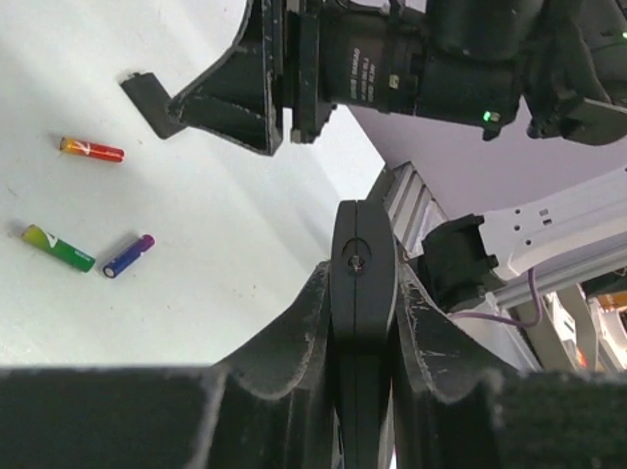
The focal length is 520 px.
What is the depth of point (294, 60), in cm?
28.6
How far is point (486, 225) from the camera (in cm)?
52.9
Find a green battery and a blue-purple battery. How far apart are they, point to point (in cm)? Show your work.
Green battery: at (36, 237), depth ≈ 30.9 cm
Blue-purple battery: at (131, 255), depth ≈ 35.7 cm
Difference in the image plane ≈ 3.9 cm
Depth difference = 35.7 − 30.9 = 4.8 cm
Straight-line distance = √(difference in the image plane² + depth difference²) = √(3.9² + 4.8²) = 6.2 cm
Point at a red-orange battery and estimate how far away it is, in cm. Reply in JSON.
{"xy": [71, 145], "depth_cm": 35.5}
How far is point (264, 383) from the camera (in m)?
0.070
